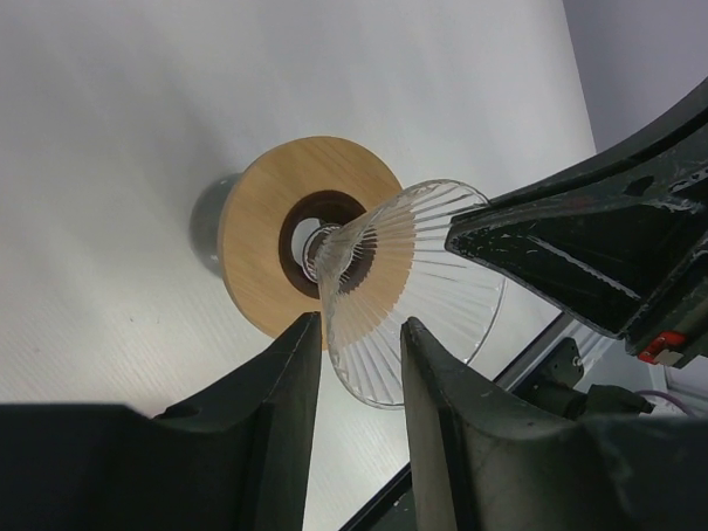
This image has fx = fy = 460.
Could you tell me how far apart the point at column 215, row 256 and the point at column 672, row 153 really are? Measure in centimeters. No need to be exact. 31cm
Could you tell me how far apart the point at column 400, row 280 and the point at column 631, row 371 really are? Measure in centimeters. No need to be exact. 68cm
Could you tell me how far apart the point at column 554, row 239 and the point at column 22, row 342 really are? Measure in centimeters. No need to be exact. 33cm
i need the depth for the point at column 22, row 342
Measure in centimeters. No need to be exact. 30cm
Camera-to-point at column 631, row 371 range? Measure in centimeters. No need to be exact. 74cm
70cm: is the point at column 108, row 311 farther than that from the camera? nope
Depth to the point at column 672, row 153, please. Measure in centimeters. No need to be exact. 14cm
